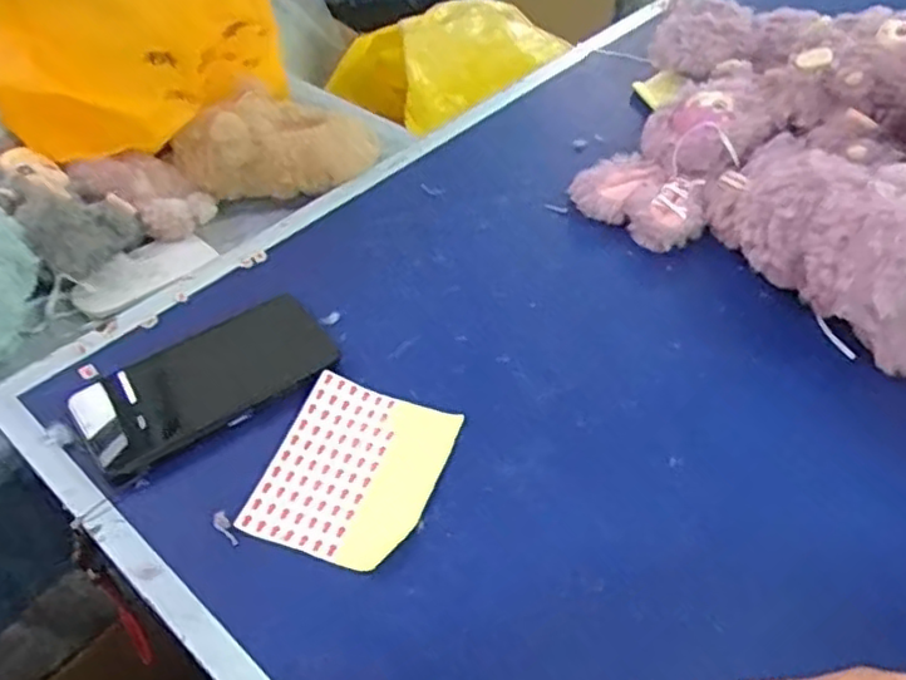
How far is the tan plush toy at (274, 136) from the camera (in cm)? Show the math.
Edges: (169, 144), (378, 144)
True span ≈ 18.1 cm
Span in the image = 378 − 169 = 209 px
Focal length ≈ 800 px
Distance = focal length × true span ÷ span in the image = 800 × 18.1 ÷ 209 = 69.3 cm
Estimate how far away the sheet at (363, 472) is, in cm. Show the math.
Edges: (388, 395), (313, 557)
True span ≈ 10.9 cm
Span in the image = √((388 − 313)² + (557 − 395)²) = 179 px
Distance = focal length × true span ÷ span in the image = 800 × 10.9 ÷ 179 = 48.7 cm
